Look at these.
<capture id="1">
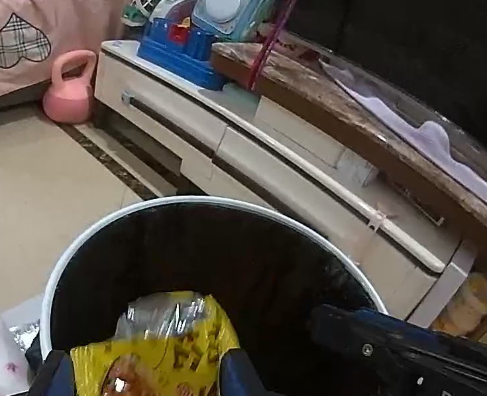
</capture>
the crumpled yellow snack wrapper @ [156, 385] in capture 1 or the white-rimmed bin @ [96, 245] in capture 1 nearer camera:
the crumpled yellow snack wrapper
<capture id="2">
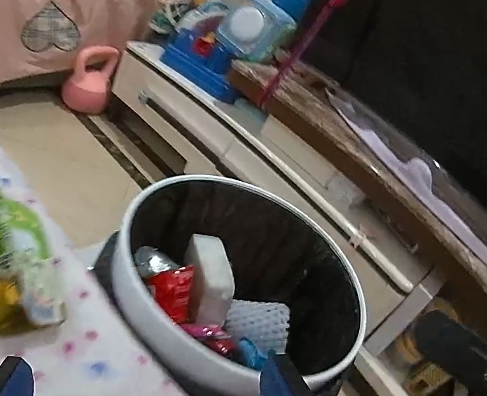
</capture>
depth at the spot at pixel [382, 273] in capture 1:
80.0 cm
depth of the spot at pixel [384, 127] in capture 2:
103.9 cm
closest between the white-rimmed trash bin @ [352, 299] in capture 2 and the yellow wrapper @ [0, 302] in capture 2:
the yellow wrapper
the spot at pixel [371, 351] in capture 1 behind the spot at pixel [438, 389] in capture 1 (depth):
5.2 cm
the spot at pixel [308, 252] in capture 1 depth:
28.1 cm
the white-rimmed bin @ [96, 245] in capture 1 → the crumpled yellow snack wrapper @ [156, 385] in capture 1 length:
12.9 cm
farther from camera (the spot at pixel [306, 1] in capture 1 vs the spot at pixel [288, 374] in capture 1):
the spot at pixel [306, 1] in capture 1
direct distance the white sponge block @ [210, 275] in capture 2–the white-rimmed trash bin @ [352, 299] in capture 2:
12.0 cm
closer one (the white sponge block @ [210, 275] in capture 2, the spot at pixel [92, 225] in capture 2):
the white sponge block @ [210, 275] in capture 2
